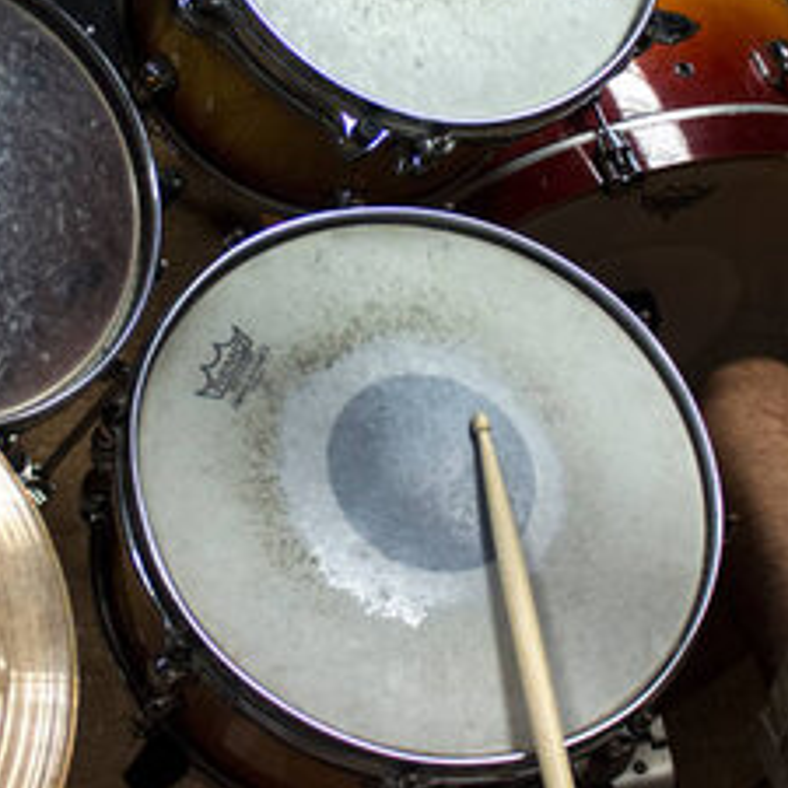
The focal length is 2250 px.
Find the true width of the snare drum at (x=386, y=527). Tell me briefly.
0.35 metres, roughly.
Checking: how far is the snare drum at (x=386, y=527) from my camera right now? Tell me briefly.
Depth: 1.26 metres.
